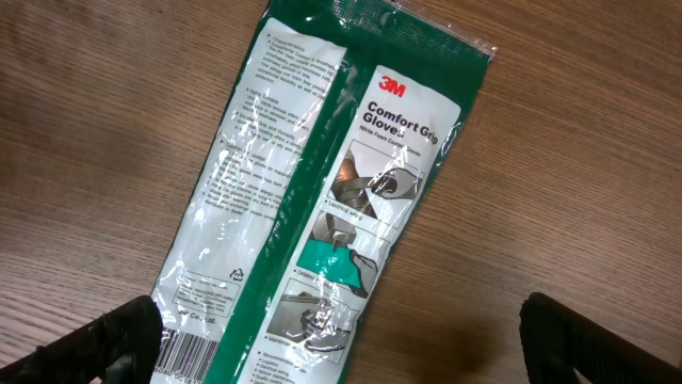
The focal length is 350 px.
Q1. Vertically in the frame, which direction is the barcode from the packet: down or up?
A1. down

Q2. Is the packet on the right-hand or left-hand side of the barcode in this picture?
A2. right

